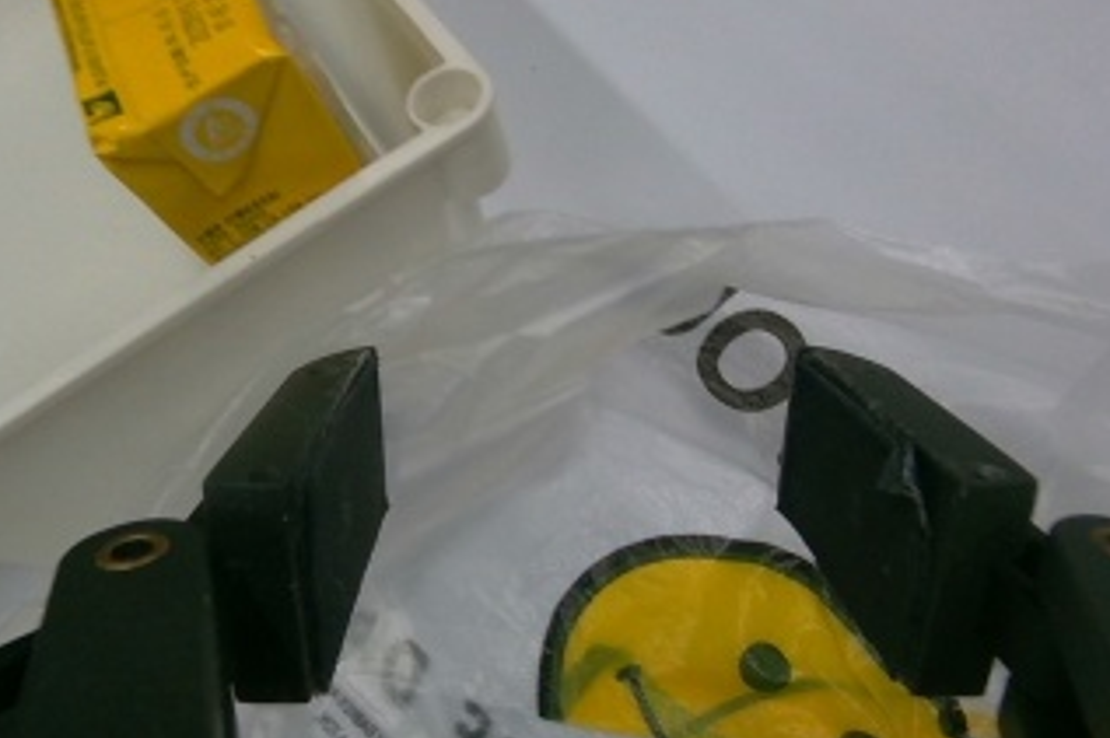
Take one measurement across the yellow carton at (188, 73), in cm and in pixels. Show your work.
True size ≈ 3.9 cm
Opposite edges: (93, 139), (269, 18)
Size in the image = √((269 - 93)² + (139 - 18)²) = 214 px
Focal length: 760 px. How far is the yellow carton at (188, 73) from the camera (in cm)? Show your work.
Depth = focal length × true size / size in the image = 760 × 3.9 / 214 = 13.9 cm
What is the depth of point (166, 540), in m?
0.069
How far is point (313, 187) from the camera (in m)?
0.164
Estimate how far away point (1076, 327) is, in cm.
13.8
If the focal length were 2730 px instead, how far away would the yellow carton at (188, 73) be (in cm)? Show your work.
Depth = focal length × true size / size in the image = 2730 × 3.9 / 214 = 49.8 cm
